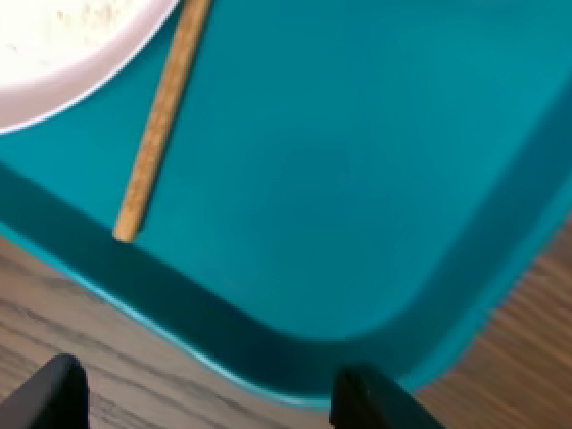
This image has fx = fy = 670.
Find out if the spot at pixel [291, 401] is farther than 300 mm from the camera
No
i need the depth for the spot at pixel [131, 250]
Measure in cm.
21.2
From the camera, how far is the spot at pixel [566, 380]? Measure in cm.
20.8
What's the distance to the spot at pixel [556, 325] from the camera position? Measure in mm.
204
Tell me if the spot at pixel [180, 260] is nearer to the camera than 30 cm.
Yes
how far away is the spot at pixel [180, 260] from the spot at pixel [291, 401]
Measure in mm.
54
